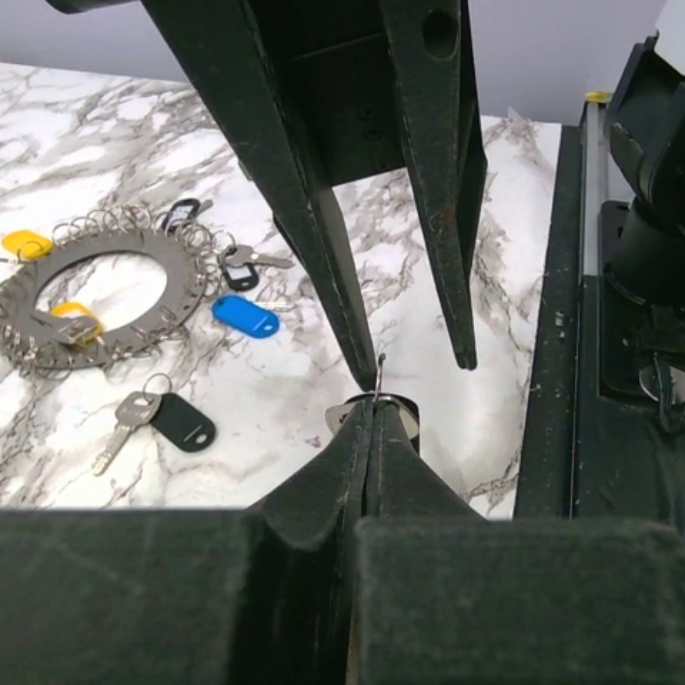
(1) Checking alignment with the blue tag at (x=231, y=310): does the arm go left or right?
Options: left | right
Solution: left
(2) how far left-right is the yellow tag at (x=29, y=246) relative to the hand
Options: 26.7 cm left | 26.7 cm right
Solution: 26.7 cm left
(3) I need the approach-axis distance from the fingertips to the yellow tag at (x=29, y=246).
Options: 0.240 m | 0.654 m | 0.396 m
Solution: 0.240 m
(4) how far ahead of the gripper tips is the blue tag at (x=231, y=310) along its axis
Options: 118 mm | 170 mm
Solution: 170 mm
